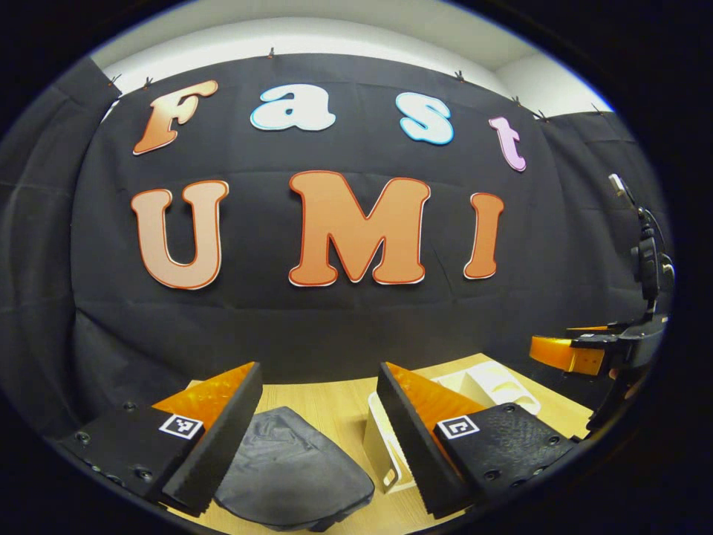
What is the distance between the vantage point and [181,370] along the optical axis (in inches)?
21.05

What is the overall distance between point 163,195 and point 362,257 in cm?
53.1

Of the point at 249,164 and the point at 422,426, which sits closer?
the point at 422,426

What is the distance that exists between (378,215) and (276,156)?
28.7 cm

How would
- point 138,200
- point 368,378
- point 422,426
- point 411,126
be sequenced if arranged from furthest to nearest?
point 368,378 → point 411,126 → point 138,200 → point 422,426

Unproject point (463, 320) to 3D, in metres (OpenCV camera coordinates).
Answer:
(0.368, 0.198, 0.734)

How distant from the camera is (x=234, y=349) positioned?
560mm

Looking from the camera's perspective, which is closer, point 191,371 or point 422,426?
point 422,426

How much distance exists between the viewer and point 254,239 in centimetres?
50.5

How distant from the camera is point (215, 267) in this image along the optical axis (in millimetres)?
489

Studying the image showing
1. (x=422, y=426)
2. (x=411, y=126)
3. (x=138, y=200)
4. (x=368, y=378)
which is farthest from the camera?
(x=368, y=378)

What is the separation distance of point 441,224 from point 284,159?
0.449 m

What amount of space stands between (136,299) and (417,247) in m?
0.808

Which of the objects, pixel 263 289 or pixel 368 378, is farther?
pixel 368 378

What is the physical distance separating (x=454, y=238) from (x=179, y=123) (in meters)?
0.834

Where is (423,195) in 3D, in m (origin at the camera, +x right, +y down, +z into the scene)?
(0.181, -0.213, 0.582)

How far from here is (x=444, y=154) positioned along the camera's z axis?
1.899 feet

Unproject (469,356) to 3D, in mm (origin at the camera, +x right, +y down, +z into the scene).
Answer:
(454, 379, 791)

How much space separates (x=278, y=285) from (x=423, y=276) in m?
0.383

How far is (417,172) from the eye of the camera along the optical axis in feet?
1.862

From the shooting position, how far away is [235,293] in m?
0.525

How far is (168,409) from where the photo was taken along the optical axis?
0.181 ft

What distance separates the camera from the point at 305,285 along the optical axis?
1.813ft
